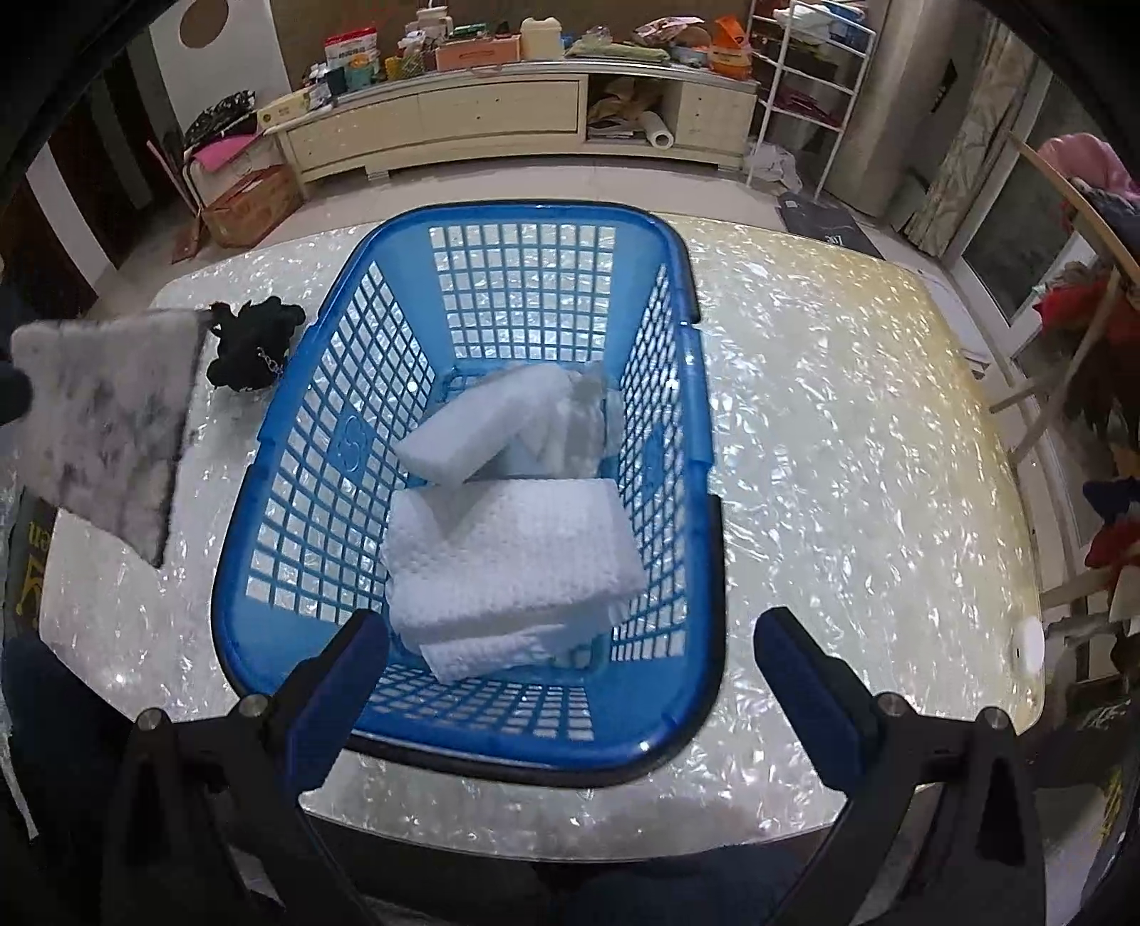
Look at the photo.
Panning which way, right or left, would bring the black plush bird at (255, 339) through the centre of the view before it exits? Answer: left
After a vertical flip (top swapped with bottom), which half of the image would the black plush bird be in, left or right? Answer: left
